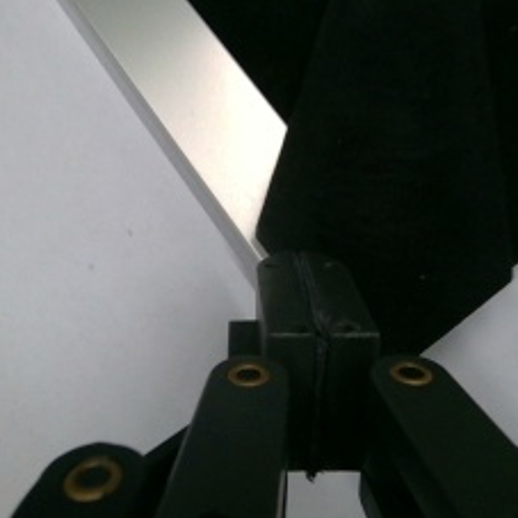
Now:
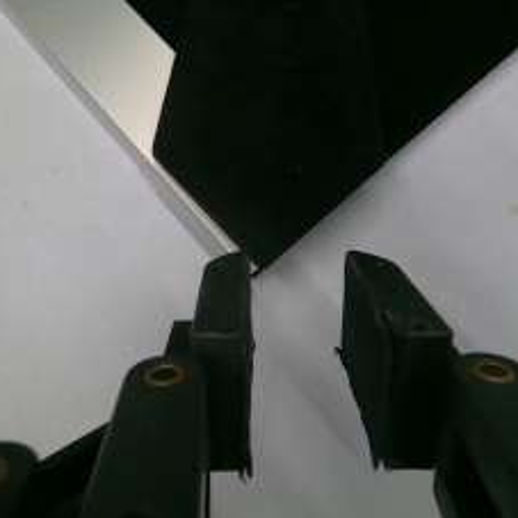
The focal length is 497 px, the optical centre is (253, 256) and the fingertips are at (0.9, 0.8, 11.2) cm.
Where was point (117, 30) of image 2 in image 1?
[217, 84]
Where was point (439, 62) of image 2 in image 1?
out of view
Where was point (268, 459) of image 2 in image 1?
out of view
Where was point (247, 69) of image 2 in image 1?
[363, 152]
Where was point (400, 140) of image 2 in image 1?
out of view
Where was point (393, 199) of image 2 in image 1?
[505, 316]
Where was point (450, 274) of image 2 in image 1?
out of view
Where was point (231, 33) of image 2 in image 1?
[347, 109]
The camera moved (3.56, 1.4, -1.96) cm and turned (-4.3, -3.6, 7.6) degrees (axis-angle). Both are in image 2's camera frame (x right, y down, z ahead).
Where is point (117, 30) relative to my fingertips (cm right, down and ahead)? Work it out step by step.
Same point in image 1: (217, 84)
Lens distortion: small
Corrected for the turn = (217, 84) rotated by (4.3, 3.6, -7.6) degrees = (222, 46)
Disparity in x = 222 - 117 = 105 px
Pixels from centre = 222 - 253 = -31 px
Depth = (focal length · move right - pixels from centre · move ahead) / disparity = (497 · 3.56 - (-31) · (-1.96)) / 105 = (1769.32 - 60.76) / 105 = 1708.56 / 105 = 16.3 cm
Right of the camera = (x - centre x) · depth / focal length = (117 - 253) · 16.3 / 497 = -4.5 cm
Down from the camera = (y - centre y) · depth / focal length = (30 - 256) · 16.3 / 497 = -7.4 cm
Offset = (right, down, depth) - fingertips = (-4.5, -7.4, 16.3) - (0.9, 0.8, 11.2) = (-5.4, -8.2, 5.1) cm
Is that point where the fingertips would close? no
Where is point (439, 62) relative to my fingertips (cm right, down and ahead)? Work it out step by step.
Same point in image 1: out of view, so can't triangulate
Depth ≈ 15.5 cm
Right of the camera = (x - centre x) · depth / focal length = (439 - 253) · 15.5 / 497 = 5.8 cm
Down from the camera = (y - centre y) · depth / focal length = (62 - 256) · 15.5 / 497 = -6.1 cm
Offset = (right, down, depth) - fingertips = (5.8, -6.1, 15.5) - (0.9, 0.8, 11.2) = (4.9, -6.9, 4.3) cm
Is that point where the fingertips would close? no
